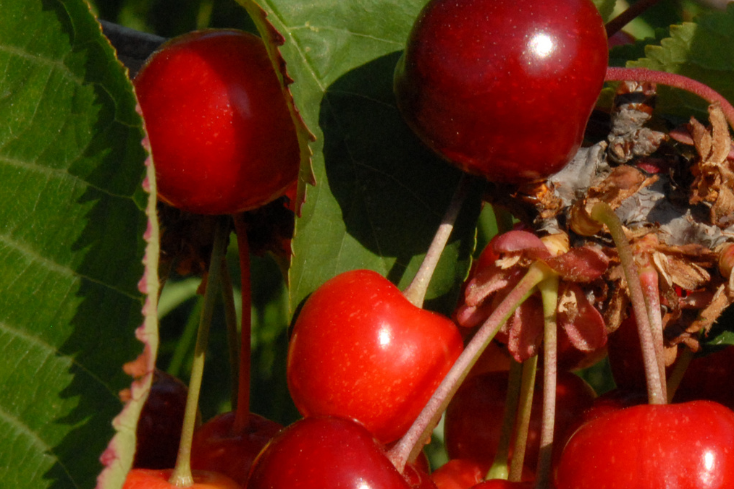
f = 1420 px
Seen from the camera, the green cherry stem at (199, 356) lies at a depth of 170 mm.
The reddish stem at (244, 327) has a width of 1 mm.
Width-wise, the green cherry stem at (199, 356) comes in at 1 mm.
